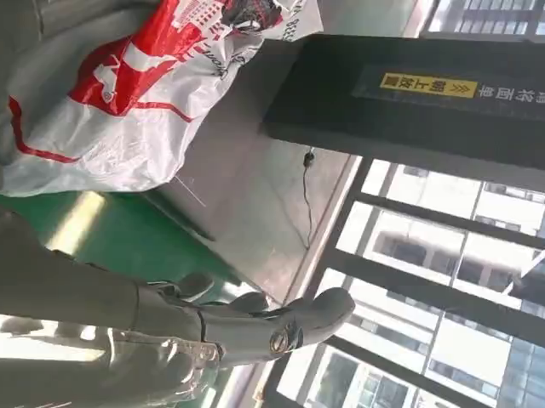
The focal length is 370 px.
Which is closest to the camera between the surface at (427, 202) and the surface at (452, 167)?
The surface at (452, 167) is nearer.
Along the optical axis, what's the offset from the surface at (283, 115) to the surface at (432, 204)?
By about 9.1 feet.
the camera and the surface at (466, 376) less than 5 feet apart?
no
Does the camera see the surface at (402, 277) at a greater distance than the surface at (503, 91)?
yes
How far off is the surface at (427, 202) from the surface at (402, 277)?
It's about 2.4 feet.
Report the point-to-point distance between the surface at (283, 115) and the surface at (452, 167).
0.6 feet
